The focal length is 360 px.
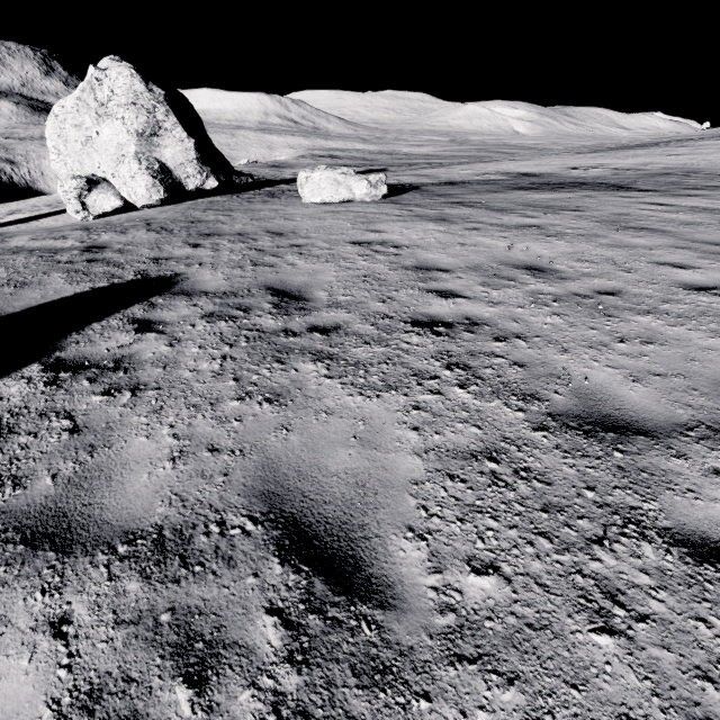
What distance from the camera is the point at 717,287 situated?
17.1ft

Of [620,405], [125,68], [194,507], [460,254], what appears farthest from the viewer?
[125,68]

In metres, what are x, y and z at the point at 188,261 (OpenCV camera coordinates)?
(-3.37, -1.93, 7.07)

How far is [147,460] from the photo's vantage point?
2.72 m

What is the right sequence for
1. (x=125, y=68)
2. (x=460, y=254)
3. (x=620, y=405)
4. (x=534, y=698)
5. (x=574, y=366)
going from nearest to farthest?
(x=534, y=698), (x=620, y=405), (x=574, y=366), (x=460, y=254), (x=125, y=68)

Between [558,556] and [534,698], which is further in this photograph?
[558,556]

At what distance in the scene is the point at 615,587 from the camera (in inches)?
75.4

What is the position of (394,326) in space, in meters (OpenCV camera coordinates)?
(0.43, -0.42, 4.51)

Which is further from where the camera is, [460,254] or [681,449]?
[460,254]

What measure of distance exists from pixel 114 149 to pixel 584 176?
20.3 m

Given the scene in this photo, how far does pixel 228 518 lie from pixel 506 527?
1.75m

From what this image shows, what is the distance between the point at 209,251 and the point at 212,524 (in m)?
6.74

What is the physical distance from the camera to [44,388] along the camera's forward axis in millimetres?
3521

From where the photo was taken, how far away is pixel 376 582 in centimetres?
197

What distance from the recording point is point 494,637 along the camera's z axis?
174cm

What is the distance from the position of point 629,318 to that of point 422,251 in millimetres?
3847

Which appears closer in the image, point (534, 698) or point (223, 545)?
point (534, 698)

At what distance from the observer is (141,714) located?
5.02 ft

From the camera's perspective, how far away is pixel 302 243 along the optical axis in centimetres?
808

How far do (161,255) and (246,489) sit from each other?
263 inches

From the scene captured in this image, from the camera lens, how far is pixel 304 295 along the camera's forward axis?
548 cm

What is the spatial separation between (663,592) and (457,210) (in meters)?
10.4

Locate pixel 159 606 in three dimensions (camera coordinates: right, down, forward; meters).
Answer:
(-1.05, 1.29, 1.88)
